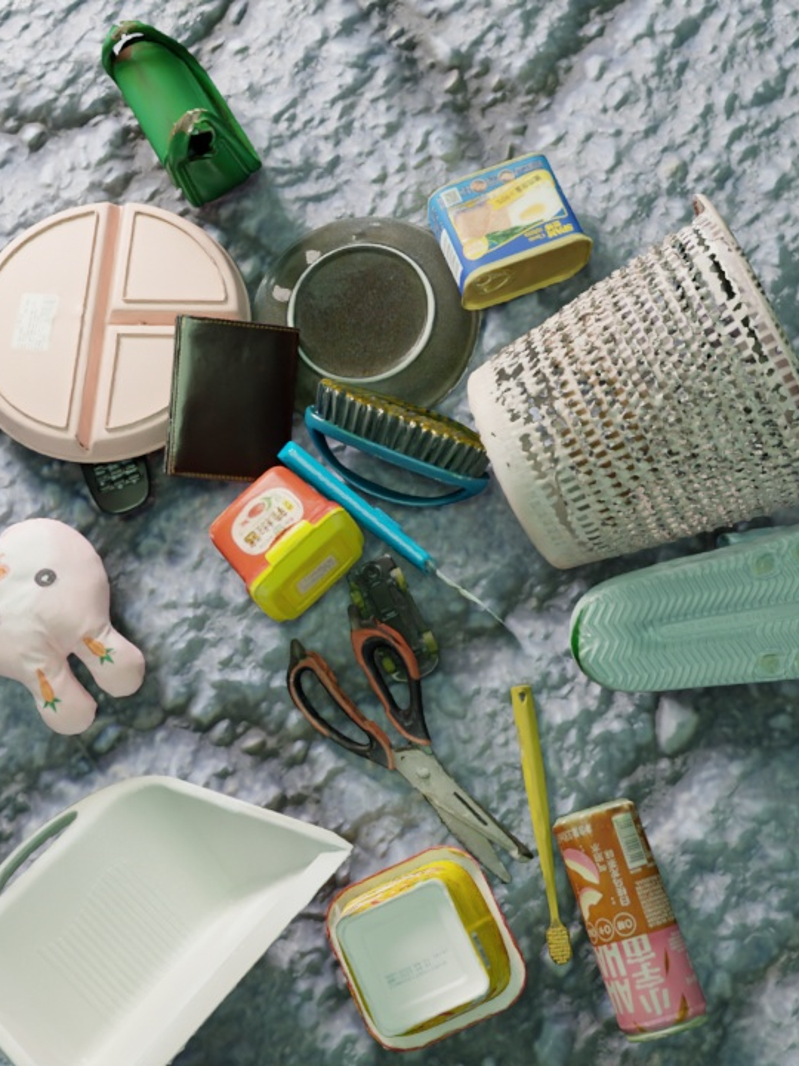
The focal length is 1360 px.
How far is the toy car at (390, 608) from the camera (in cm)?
97.8
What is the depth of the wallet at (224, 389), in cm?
101.7
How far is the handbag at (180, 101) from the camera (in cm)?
105.8
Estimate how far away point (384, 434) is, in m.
0.969
